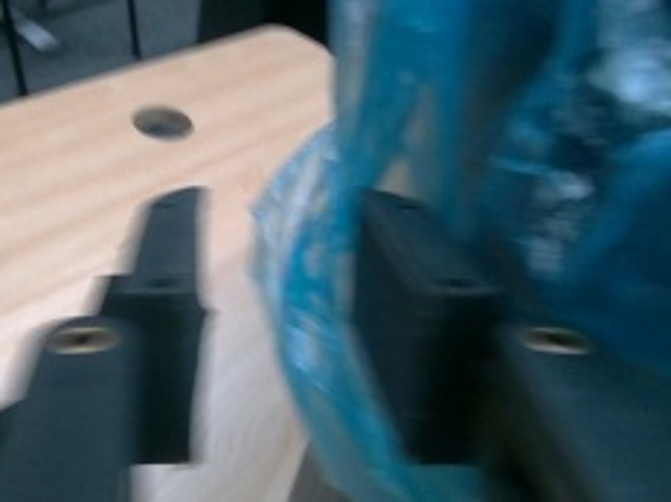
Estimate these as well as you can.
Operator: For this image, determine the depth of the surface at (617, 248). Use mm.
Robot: 90 millimeters
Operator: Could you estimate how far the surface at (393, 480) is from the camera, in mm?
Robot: 105 millimeters
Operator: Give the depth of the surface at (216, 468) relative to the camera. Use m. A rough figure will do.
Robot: 0.30 meters
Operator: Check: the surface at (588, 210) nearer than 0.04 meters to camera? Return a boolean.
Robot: false
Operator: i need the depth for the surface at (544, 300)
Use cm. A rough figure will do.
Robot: 10 centimeters
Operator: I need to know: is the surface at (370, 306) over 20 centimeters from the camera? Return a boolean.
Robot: false
